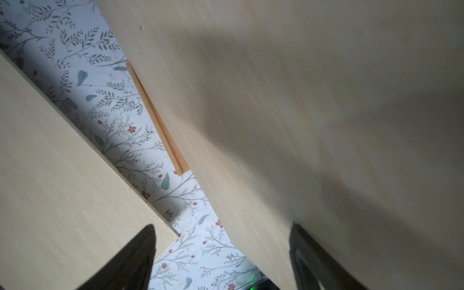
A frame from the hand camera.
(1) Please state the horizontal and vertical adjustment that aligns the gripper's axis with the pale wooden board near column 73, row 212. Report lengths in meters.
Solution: Left 0.258m, then down 0.134m
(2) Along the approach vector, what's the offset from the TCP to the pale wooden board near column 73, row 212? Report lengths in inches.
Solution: 5.2in
